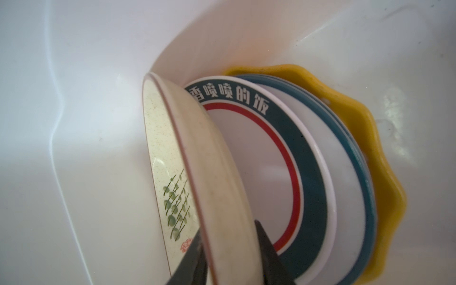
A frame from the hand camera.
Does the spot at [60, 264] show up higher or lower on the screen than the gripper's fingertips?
lower
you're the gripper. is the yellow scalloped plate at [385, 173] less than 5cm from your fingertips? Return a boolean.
false
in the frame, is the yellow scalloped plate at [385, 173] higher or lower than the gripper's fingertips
higher
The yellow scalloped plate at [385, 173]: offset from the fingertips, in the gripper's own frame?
right: 9.2cm, up: 2.9cm, forward: 1.3cm
